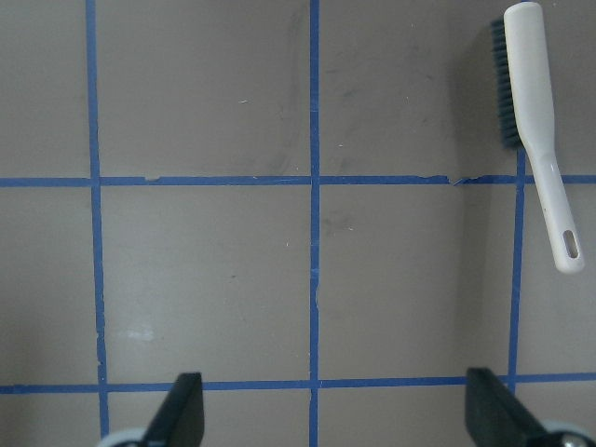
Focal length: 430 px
Query: How far must the arm move sideways so the gripper is aligned with the handle at (x=568, y=251) in inches?
Result: right: 9.8 in
Query: What forward distance along the approach axis separates the fingertips from the handle at (x=568, y=251) in inches?
Result: 10.4 in
